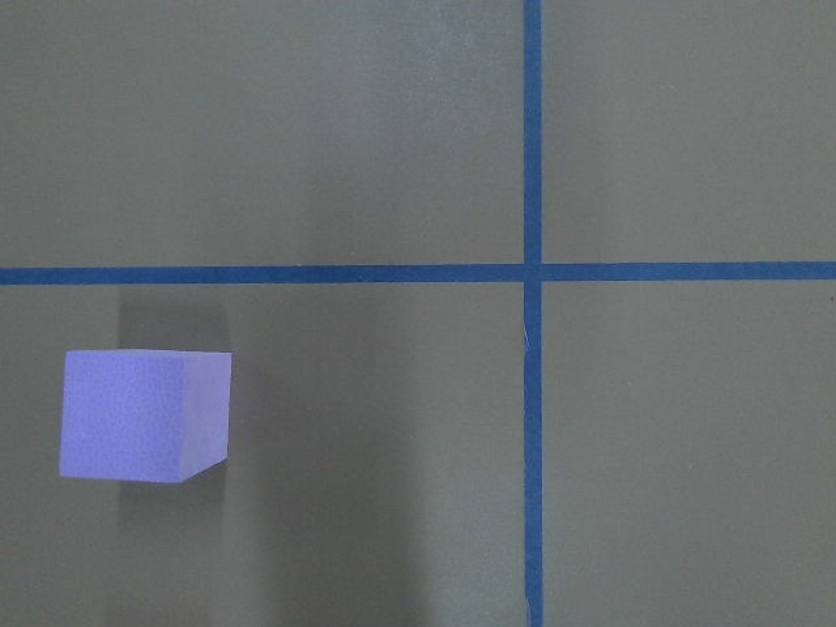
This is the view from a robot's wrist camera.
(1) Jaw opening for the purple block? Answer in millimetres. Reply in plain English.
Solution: 83 millimetres, roughly.
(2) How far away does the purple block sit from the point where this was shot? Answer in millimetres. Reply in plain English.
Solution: About 289 millimetres.
